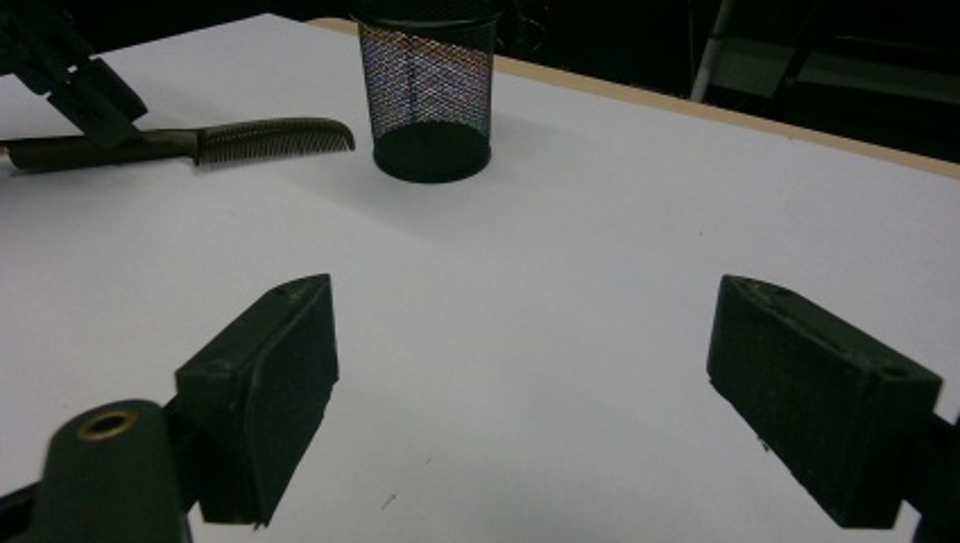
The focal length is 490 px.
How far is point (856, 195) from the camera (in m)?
0.32
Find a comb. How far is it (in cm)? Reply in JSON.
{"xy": [275, 139], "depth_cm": 35.2}
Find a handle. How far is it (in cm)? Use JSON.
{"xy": [37, 152], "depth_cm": 30.7}
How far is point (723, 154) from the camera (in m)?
0.36
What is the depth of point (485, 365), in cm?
21.3
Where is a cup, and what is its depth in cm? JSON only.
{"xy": [429, 39], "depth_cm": 26.2}
